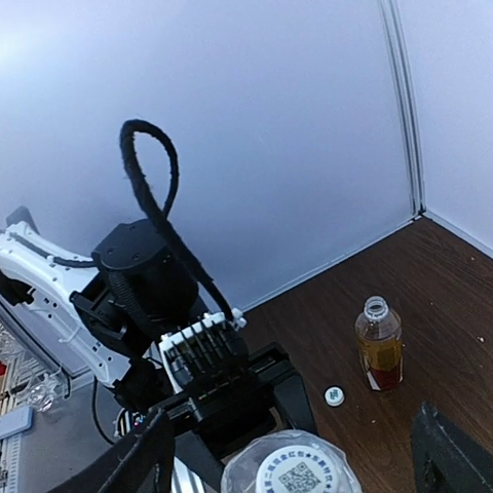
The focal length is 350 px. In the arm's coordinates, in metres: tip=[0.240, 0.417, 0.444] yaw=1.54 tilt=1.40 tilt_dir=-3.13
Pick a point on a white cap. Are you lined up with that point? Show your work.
White cap: pixel (293, 466)
Where the gripper would land if lowered vertically: (313, 462)
Gap right in the image ≈ -0.007 m
Gap up in the image ≈ -0.001 m
Image right, in the arm's axes = (cos(yaw), sin(yaw)) = (cos(1.54), sin(1.54)) = (0.031, 1.000)
Image up, in the arm's axes = (-sin(yaw), cos(yaw)) = (-1.000, 0.031)
Move = gap right · image right + gap up · image up = -0.007 · (0.031, 1.000) + (-0.001) · (-1.000, 0.031) = (0.001, -0.007) m
Goal = tip + move = (0.240, 0.417) + (0.001, -0.007) = (0.241, 0.410) m
Distance to move = √(0.001² + (-0.007)²) = 0.007 m
Lined up (within 0.02 m)? 0.007 < 0.02, so yes
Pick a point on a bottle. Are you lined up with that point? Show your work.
Bottle: pixel (379, 323)
Where the gripper would land if lowered vertically: (313, 462)
Gap right in the image ≈ 0.053 m
Gap up in the image ≈ 0.264 m
Image right, in the arm's axes = (cos(yaw), sin(yaw)) = (cos(1.54), sin(1.54)) = (0.031, 1.000)
Image up, in the arm's axes = (-sin(yaw), cos(yaw)) = (-1.000, 0.031)
Move = gap right · image right + gap up · image up = 0.053 · (0.031, 1.000) + 0.264 · (-1.000, 0.031) = (-0.262, 0.061) m
Goal = tip + move = (0.240, 0.417) + (-0.262, 0.061) = (-0.022, 0.478) m
Distance to move = √((-0.262)² + 0.061²) = 0.269 m
Lined up (within 0.02 m)? 0.269 ≥ 0.02, so no
